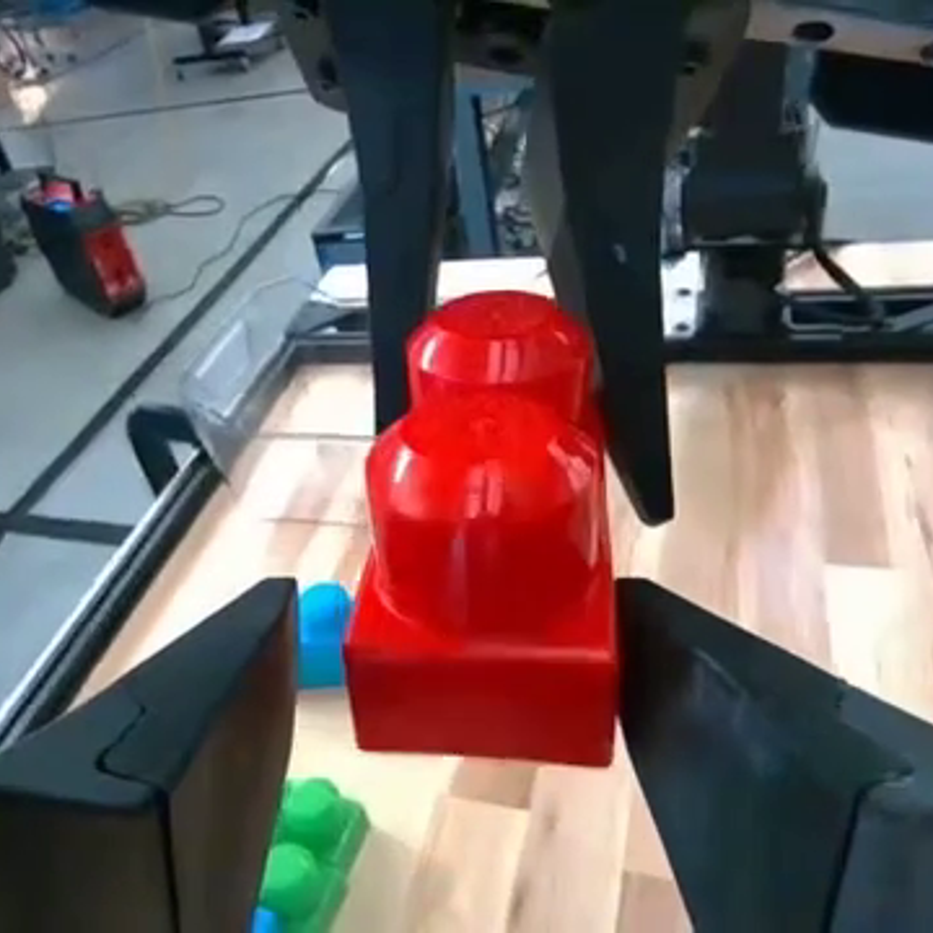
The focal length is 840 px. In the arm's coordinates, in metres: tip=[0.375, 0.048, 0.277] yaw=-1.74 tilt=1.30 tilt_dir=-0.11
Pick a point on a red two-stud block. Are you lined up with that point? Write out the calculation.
Red two-stud block: pixel (485, 532)
Where the gripper would land if it went straight down: (464, 620)
Error right in the image ~ 0.006 m
Error up in the image ~ -0.010 m (measured in the arm's xy plane; from this camera angle, the point appears above the landing spot)
Image right, in the arm's axes = (cos(yaw), sin(yaw)) = (cos(-1.74), sin(-1.74)) = (-0.168, -0.986)
Image up, in the arm's axes = (-sin(yaw), cos(yaw)) = (0.986, -0.168)
Move = error right * image right + error up * image up = 0.006 * (-0.168, -0.986) + (-0.010) * (0.986, -0.168) = (-0.011, -0.004) m
New position = tip + move = (0.375, 0.048) + (-0.011, -0.004) = (0.364, 0.044) m
Distance to move = sqrt((-0.011)**2 + (-0.004)**2) = 0.012 m
Lined up (within 0.02 m)? 0.012 < 0.02, so yes
